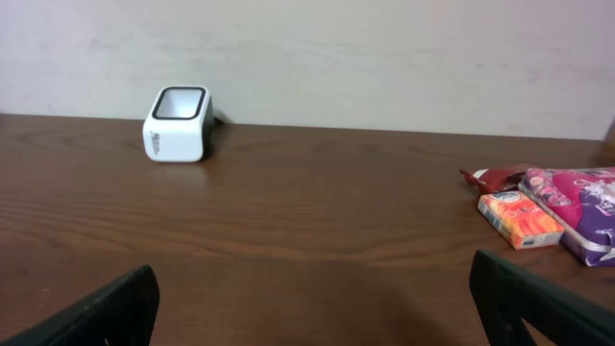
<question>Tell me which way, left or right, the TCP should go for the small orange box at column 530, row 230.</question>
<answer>Right</answer>
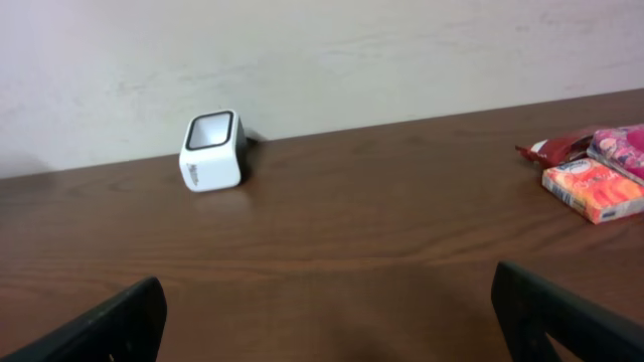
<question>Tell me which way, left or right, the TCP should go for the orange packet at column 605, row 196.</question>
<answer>Right</answer>
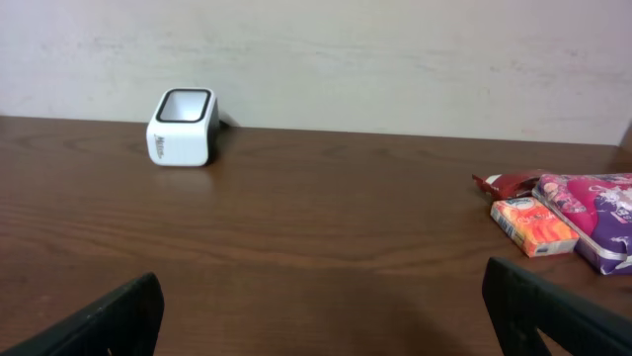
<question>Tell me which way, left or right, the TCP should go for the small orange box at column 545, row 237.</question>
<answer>Right</answer>
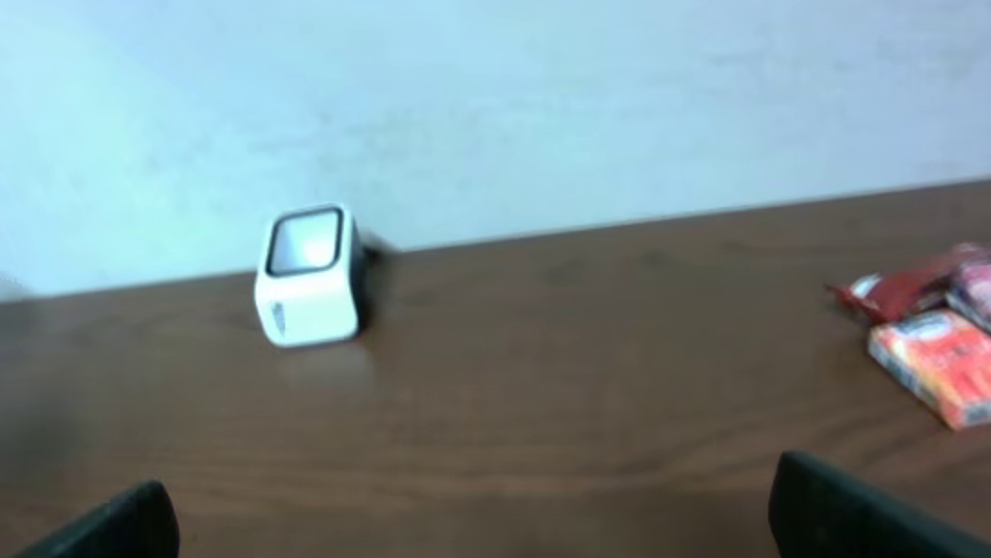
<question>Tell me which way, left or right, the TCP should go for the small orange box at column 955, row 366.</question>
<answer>Right</answer>
